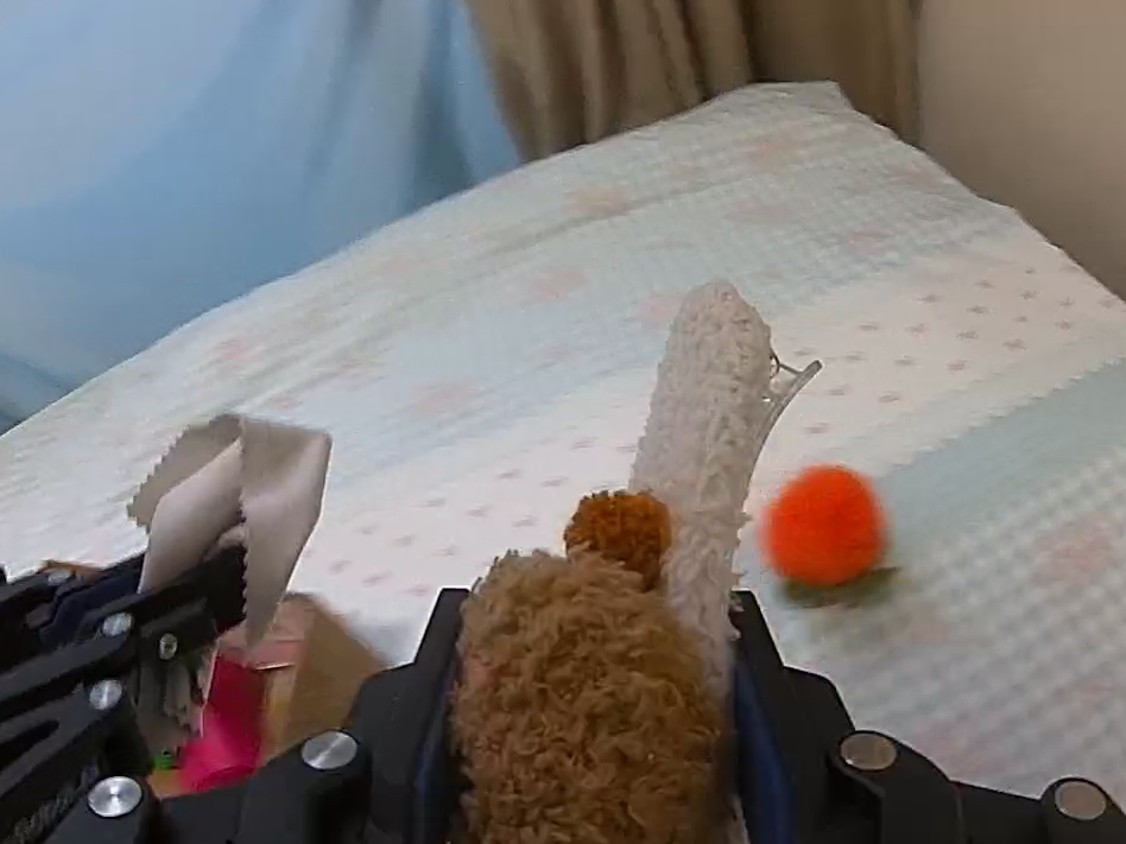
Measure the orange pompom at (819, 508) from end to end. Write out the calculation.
True size ~ 6.9 cm
Opposite edges: (815, 466), (828, 585)
Size in pixels = sqrt((828 - 815)**2 + (585 - 466)**2) = 120 px
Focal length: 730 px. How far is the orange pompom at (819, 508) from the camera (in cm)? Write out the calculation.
Depth = focal length * true size / size in pixels = 730 * 6.9 / 120 = 42.0 cm
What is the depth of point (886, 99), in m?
0.89
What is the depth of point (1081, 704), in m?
0.30
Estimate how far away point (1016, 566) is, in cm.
37.2
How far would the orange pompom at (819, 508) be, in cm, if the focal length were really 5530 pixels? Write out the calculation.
Depth = focal length * true size / size in pixels = 5530 * 6.9 / 120 = 318.0 cm
